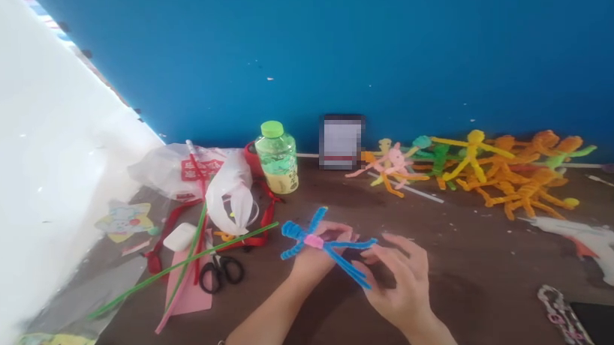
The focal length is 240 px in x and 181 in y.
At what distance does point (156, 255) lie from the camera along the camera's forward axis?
398 millimetres

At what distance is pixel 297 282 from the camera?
0.32m

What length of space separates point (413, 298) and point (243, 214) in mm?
280

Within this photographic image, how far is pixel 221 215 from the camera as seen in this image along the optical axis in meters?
0.38

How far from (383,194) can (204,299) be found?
0.37 meters

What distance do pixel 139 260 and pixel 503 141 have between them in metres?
0.69

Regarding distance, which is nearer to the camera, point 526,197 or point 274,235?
point 274,235

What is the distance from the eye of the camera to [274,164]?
0.38 metres

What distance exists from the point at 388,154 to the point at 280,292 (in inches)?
13.72

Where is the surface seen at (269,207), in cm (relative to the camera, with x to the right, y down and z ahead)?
(-7.1, 8.7, 45.9)

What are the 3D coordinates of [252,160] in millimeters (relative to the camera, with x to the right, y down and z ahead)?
(-109, -32, 474)

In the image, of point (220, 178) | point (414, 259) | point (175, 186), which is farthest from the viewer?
point (175, 186)

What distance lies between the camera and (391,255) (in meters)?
0.26

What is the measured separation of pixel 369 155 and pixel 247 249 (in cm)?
31.9

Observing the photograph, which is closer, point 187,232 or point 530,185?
point 187,232

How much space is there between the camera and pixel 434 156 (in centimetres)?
48.8

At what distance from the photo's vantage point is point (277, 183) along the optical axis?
43.2cm

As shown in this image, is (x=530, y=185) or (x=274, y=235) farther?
(x=530, y=185)

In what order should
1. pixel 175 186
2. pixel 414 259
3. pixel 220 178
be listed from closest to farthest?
pixel 414 259, pixel 220 178, pixel 175 186

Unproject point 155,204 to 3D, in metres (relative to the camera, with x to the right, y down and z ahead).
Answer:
(-0.280, 0.078, 0.432)

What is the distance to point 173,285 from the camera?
1.193 ft

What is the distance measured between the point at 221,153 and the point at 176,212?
0.558ft

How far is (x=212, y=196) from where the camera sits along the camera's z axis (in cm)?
36.9
